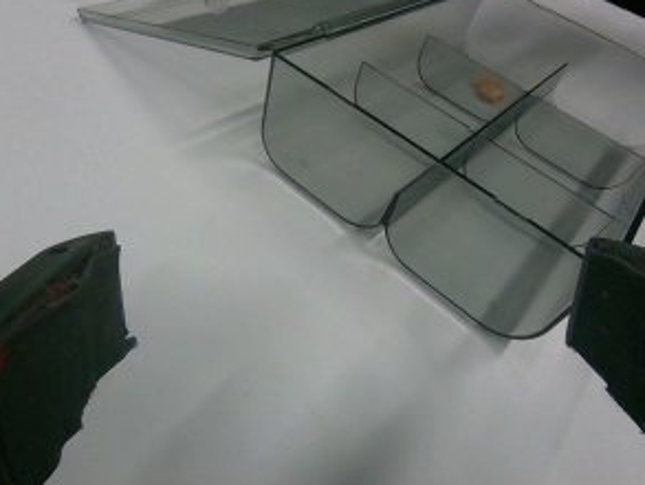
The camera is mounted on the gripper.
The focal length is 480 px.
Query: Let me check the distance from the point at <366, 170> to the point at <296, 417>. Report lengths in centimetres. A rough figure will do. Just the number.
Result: 8
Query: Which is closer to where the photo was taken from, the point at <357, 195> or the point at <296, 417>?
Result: point at <296, 417>
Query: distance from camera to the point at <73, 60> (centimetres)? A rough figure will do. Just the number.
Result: 21
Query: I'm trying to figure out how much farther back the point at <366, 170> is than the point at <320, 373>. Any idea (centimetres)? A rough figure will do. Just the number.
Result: 2
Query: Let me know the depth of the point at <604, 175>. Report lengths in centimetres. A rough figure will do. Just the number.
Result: 24
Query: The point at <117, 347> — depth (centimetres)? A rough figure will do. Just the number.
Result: 8
